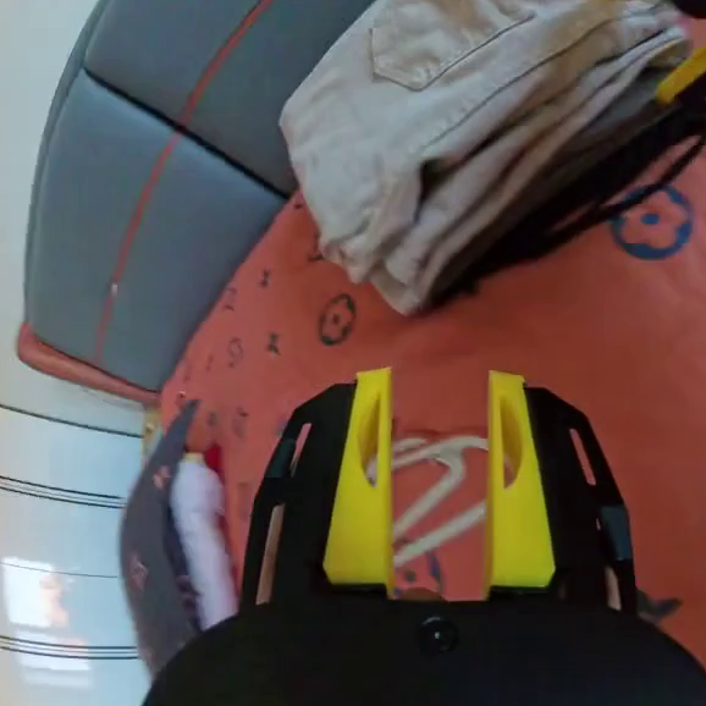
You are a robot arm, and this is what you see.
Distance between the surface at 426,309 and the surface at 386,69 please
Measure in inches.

7in

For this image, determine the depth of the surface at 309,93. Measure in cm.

26cm

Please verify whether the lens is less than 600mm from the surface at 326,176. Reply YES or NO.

YES

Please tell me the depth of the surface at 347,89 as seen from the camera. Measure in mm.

218mm

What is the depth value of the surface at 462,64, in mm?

149mm

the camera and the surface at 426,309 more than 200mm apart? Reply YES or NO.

YES

